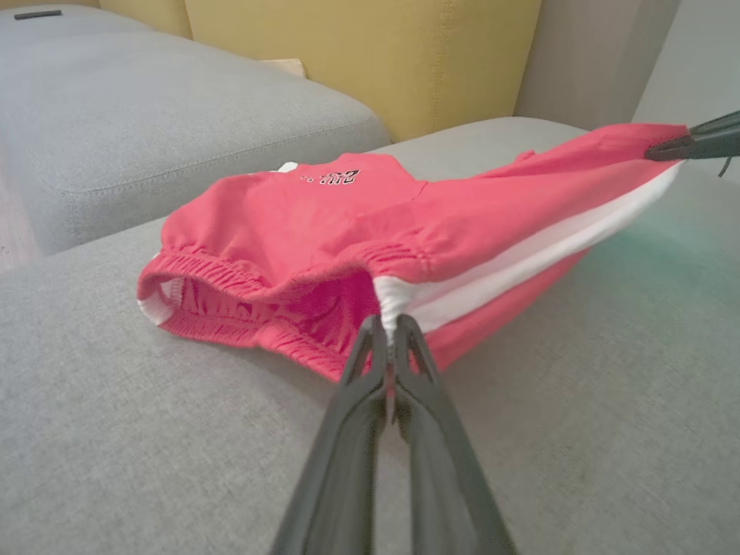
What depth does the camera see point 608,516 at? 15.5 cm
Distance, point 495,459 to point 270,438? 10.5 cm
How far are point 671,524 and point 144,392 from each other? 25.9 cm
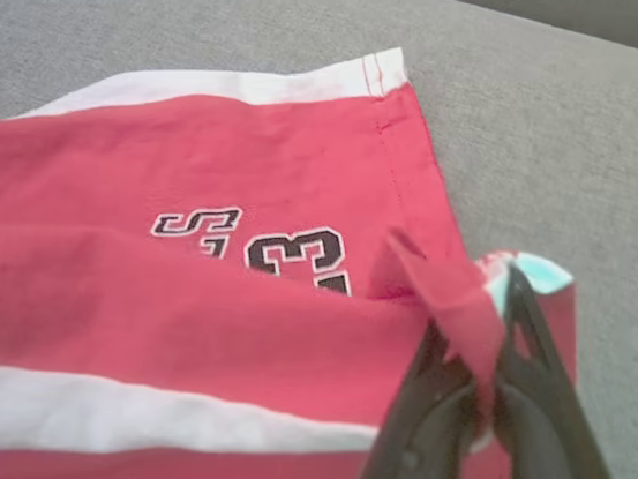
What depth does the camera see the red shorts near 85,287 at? 18.6 cm
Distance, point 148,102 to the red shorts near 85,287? 8.8 cm
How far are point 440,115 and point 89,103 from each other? 13.6 cm
